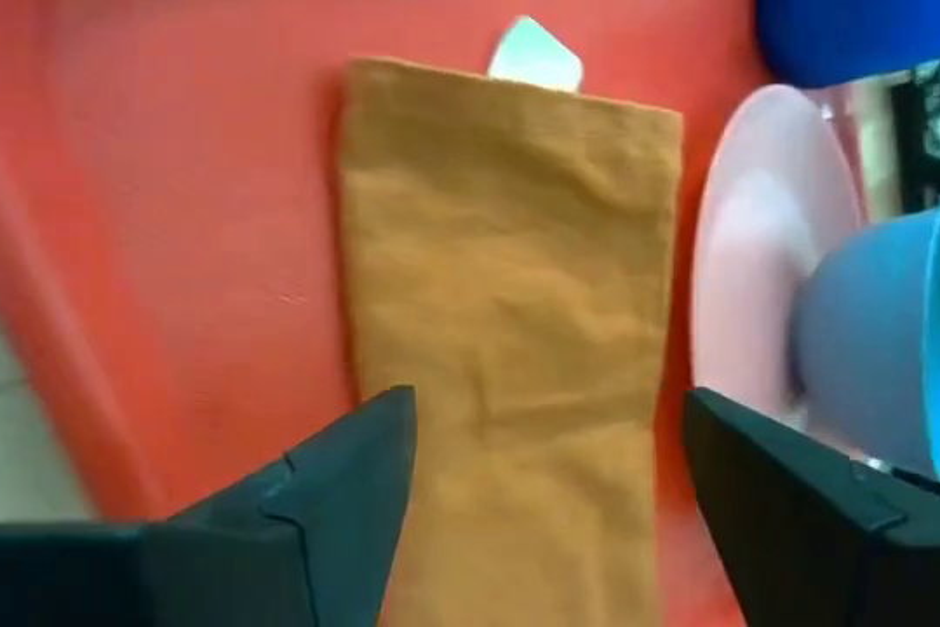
Q: What's the approach distance from the fingertips to the blue cup at column 832, row 42 in centimeters? Round it.
A: About 23 centimetres.
Q: How much do the fingers need to go left or right to get in line with the blue cup at column 832, row 42 in centimeters? Round it.
A: Approximately 16 centimetres right.
